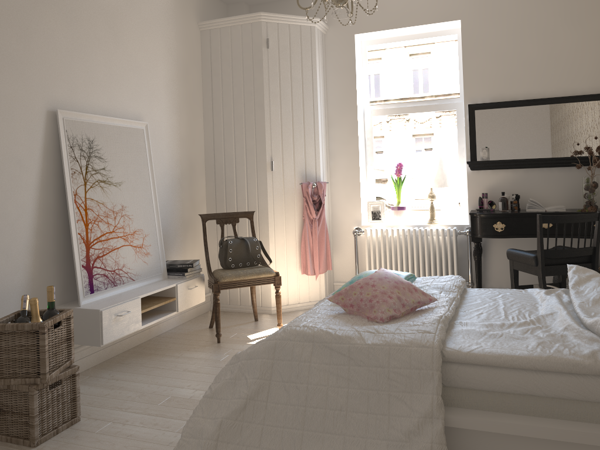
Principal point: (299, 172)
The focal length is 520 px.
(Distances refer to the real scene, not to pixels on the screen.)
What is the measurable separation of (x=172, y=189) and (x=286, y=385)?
2.44 m

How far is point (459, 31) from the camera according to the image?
476 cm

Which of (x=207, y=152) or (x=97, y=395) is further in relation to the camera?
(x=207, y=152)

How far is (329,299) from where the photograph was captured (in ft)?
8.07

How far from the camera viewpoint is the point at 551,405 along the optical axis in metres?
1.79

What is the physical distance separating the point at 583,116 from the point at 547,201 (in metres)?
0.73

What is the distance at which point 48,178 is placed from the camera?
3022 millimetres

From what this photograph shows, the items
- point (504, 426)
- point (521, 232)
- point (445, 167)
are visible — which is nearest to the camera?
point (504, 426)

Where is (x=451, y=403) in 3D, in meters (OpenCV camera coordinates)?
(0.56, 0.85, 1.90)

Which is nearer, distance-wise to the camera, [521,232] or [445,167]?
[521,232]

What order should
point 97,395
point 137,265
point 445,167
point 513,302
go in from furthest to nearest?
point 445,167 → point 137,265 → point 97,395 → point 513,302

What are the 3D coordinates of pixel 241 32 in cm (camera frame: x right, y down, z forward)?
(-52, -123, 453)

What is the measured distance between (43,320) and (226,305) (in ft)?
7.56

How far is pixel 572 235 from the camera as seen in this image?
11.0ft

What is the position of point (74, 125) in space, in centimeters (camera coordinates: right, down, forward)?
(-139, -29, 318)

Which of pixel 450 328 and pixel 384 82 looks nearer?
pixel 450 328

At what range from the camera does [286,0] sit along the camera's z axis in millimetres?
5078

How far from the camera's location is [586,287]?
251 cm

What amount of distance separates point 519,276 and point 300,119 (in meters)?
2.28

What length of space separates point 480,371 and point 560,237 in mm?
2384

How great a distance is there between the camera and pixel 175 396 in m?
2.76

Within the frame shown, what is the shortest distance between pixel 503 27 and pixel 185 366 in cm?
363

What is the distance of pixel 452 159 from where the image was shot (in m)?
4.77
